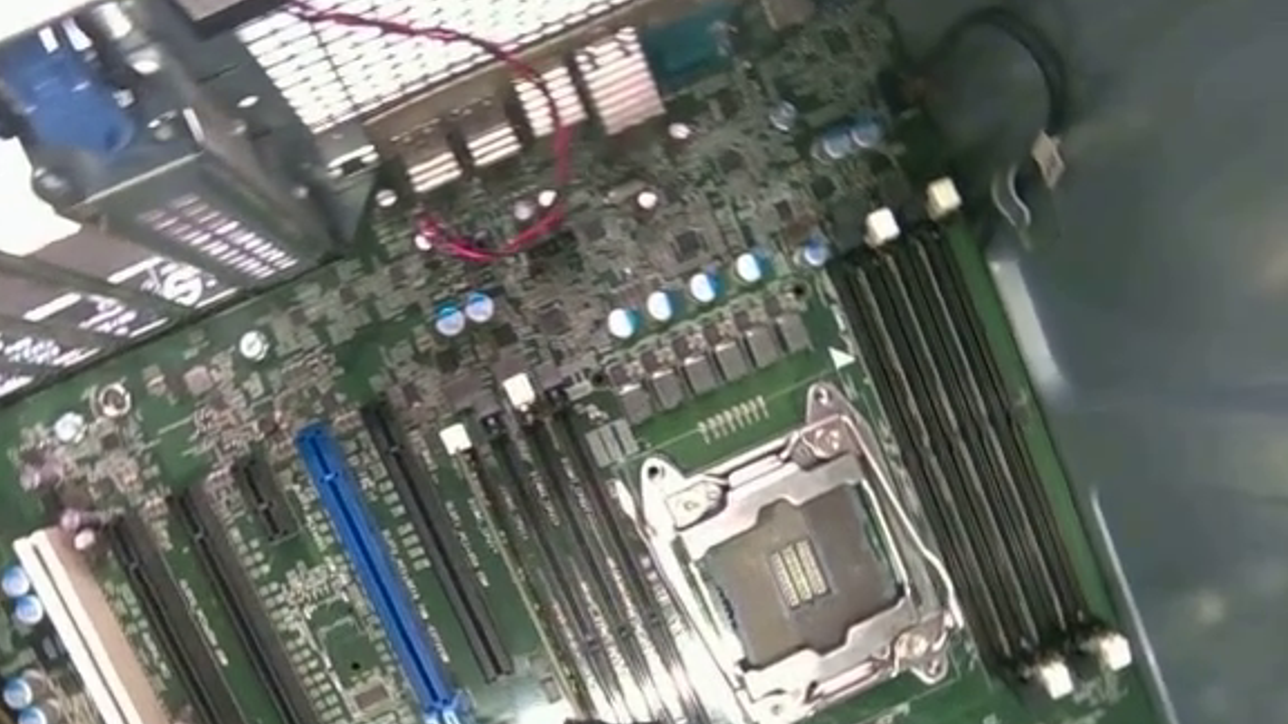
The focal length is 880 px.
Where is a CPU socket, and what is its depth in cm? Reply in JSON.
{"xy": [812, 588], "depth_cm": 27.1}
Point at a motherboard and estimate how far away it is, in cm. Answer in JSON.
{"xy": [698, 465], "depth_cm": 26.8}
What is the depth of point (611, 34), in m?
0.23
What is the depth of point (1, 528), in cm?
25.4
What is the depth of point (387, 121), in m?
0.22
